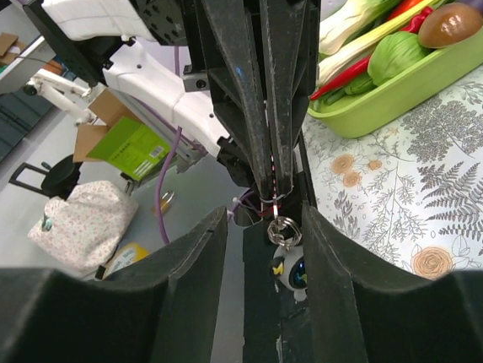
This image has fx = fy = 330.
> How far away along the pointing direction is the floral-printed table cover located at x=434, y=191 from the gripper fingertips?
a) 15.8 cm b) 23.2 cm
a)
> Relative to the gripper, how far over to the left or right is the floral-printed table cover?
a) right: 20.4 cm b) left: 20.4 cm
a)
